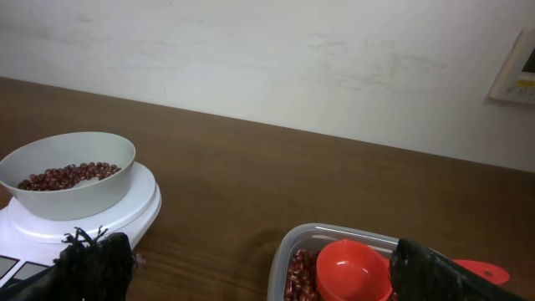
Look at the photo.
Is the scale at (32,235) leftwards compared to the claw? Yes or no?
yes
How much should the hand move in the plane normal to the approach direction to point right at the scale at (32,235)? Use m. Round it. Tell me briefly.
Shift 0.22 meters to the left and 0.11 meters down.
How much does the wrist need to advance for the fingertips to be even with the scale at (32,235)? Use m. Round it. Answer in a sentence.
Measured along the approach axis, the fingertips are short of the scale at (32,235) by 0.13 meters.
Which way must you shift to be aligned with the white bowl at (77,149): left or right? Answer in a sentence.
With respect to the fingers, the white bowl is located on the left.
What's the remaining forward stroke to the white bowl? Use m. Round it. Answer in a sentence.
The white bowl lies ahead of the gripper tips, along the gripper axis, by 0.23 meters.
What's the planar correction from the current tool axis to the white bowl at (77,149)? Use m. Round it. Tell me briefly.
Go 0.23 meters to the left and 0.07 meters down.
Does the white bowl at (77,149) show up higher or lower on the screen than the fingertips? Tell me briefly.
The white bowl at (77,149) is higher in the 2D image.
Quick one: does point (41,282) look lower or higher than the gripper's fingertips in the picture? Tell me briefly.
Point (41,282) is lower in the picture.
